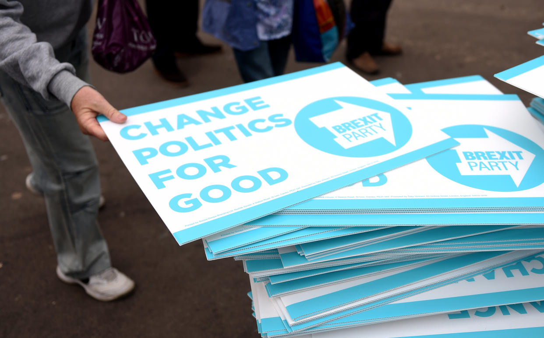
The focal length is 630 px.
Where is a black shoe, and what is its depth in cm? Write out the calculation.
Position in the image: (198, 49)
Endpoints: (175, 51), (221, 47)
Apparent size = √((221 − 175)² + (51 − 47)²) = 46 px
Real size ≈ 22.6 cm
Depth = focal length × real size / apparent size = 630 × 22.6 / 46 = 309.5 cm
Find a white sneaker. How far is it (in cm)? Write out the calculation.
Position in the image: (41, 193)
Endpoints: (24, 182), (105, 204)
Apparent size = √((105 − 24)² + (204 − 182)²) = 84 px
Real size ≈ 27.4 cm
Depth = focal length × real size / apparent size = 630 × 27.4 / 84 = 205.5 cm
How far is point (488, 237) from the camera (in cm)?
107.5
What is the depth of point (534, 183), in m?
1.079
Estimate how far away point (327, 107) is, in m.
1.219
